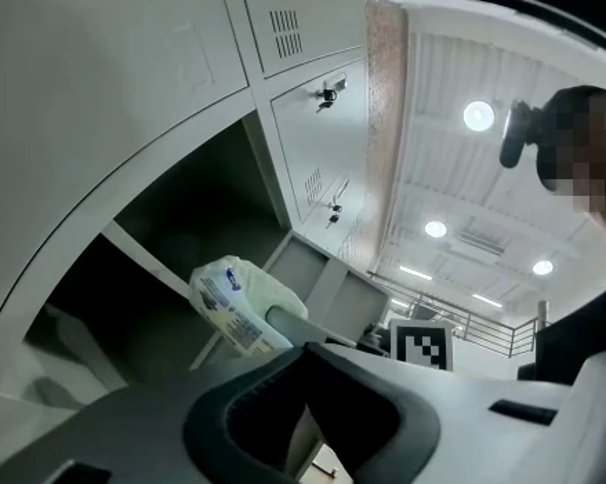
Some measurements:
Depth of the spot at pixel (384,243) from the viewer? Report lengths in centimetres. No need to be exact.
~556cm

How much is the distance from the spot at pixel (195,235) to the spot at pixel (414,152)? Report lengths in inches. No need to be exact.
~172in

